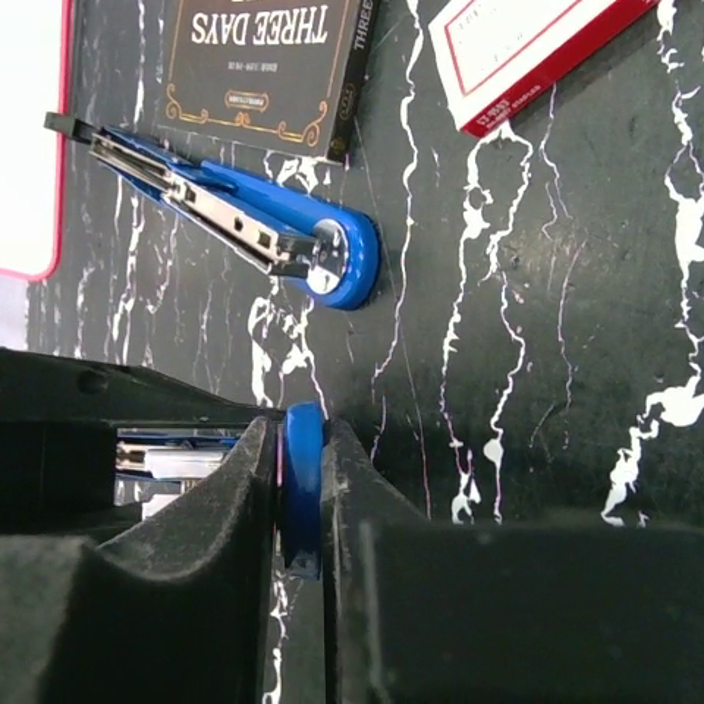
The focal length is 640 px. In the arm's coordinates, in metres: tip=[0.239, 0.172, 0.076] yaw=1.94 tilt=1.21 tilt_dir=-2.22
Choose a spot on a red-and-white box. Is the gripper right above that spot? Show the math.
Red-and-white box: at (509, 43)
Spot straight below the gripper: (491, 423)
Error right in the picture: about 0.022 m
Error up in the picture: about 0.103 m
Picture right, in the arm's axes = (cos(yaw), sin(yaw)) = (cos(1.94), sin(1.94)) = (-0.361, 0.933)
Picture up, in the arm's axes = (-sin(yaw), cos(yaw)) = (-0.933, -0.361)
Move = error right * picture right + error up * picture up = 0.022 * (-0.361, 0.933) + 0.103 * (-0.933, -0.361) = (-0.104, -0.017) m
Target = tip + move = (0.239, 0.172) + (-0.104, -0.017) = (0.135, 0.155) m
Distance to move = sqrt((-0.104)^2 + (-0.017)^2) = 0.105 m
Lined up (within 0.02 m)? 0.105 >= 0.02, so no
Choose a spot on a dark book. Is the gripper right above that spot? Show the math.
Dark book: at (267, 57)
Spot straight below the gripper: (491, 423)
Error right in the picture: about -0.107 m
Error up in the picture: about 0.155 m
Picture right, in the arm's axes = (cos(yaw), sin(yaw)) = (cos(1.94), sin(1.94)) = (-0.361, 0.933)
Picture up, in the arm's axes = (-sin(yaw), cos(yaw)) = (-0.933, -0.361)
Move = error right * picture right + error up * picture up = -0.107 * (-0.361, 0.933) + 0.155 * (-0.933, -0.361) = (-0.106, -0.156) m
Target = tip + move = (0.239, 0.172) + (-0.106, -0.156) = (0.133, 0.016) m
Distance to move = sqrt((-0.106)^2 + (-0.156)^2) = 0.189 m
Lined up (within 0.02 m)? 0.189 >= 0.02, so no
